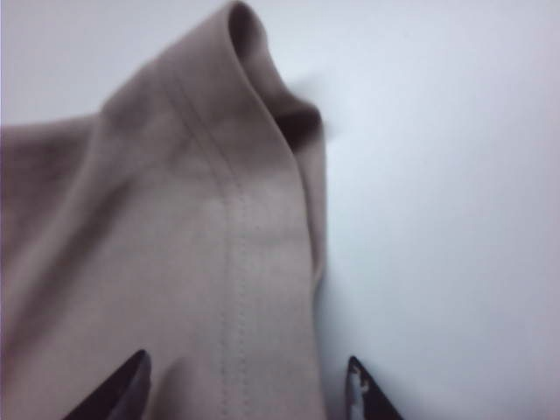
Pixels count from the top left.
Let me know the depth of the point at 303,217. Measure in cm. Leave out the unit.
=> 11.4
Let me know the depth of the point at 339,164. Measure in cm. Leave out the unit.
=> 12.0
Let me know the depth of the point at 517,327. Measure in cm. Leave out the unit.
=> 9.9
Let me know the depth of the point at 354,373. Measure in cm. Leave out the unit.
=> 9.5
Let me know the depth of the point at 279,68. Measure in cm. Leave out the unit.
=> 13.2
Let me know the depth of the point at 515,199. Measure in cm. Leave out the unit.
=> 10.4
